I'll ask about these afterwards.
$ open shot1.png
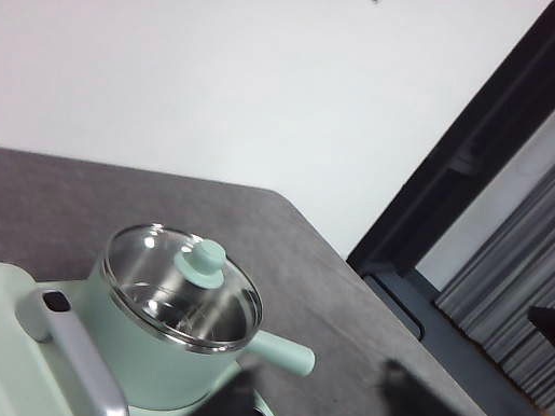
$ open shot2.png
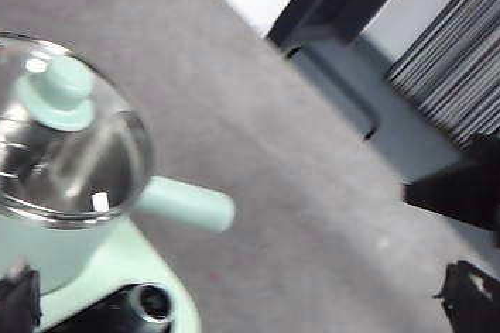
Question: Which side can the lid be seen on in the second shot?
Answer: left

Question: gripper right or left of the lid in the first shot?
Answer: right

